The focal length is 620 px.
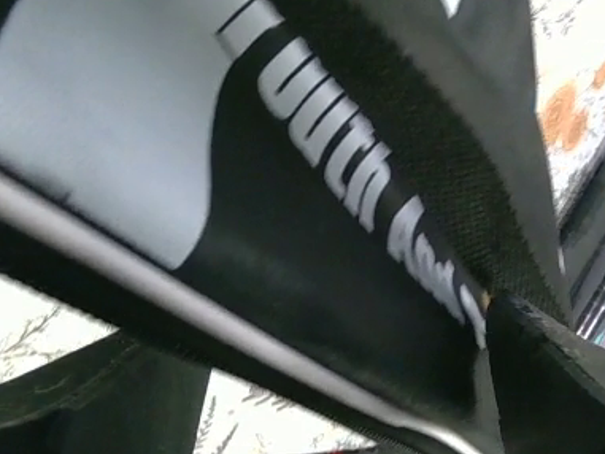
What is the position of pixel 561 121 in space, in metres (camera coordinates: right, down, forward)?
(0.160, -0.065, 0.369)

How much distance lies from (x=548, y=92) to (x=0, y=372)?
29.8 cm

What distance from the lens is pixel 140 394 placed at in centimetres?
10.0

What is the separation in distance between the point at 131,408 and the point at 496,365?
7.6 cm

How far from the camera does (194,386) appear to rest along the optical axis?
131mm

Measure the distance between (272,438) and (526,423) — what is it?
0.702ft

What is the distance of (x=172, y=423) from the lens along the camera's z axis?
11.6 centimetres

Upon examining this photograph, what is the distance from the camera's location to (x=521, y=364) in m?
0.112

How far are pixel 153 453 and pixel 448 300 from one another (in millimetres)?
66

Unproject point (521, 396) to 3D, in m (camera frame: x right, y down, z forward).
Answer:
(0.041, 0.031, 0.111)

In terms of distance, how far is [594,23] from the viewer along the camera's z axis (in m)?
0.342

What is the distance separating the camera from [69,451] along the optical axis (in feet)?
0.248

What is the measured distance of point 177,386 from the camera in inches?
4.68

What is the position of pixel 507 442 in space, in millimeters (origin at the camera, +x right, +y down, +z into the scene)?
(41, 43, 121)

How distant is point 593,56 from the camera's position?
0.360 meters

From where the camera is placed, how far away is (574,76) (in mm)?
354
